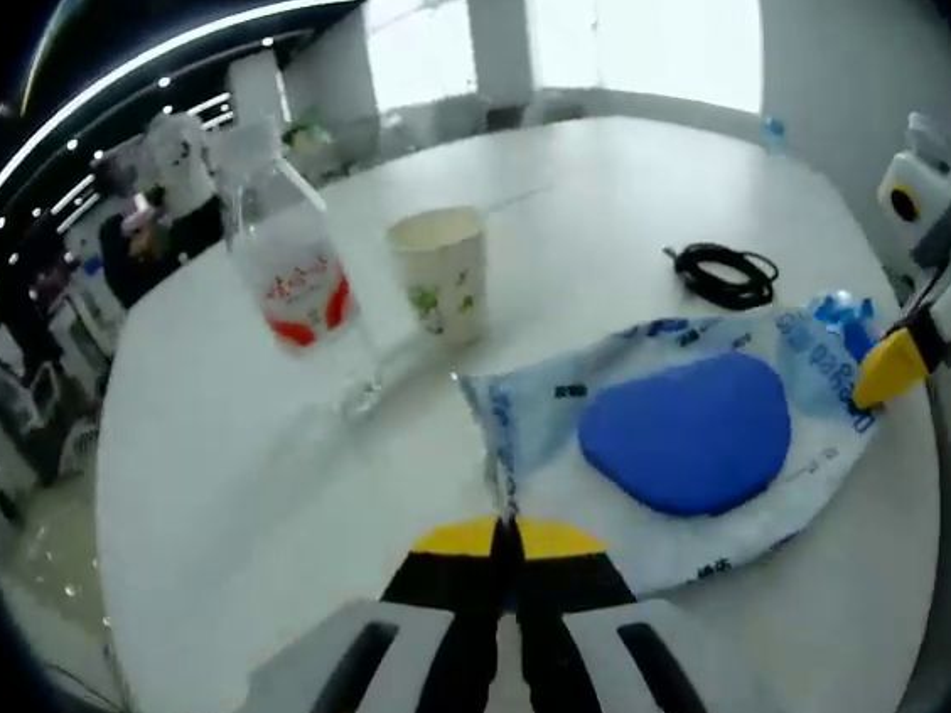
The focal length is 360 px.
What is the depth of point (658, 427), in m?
0.135
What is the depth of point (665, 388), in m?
0.148
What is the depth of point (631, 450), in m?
0.129
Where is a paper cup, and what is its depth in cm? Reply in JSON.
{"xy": [442, 273], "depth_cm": 19.9}
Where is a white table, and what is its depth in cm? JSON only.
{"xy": [253, 476], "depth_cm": 17.4}
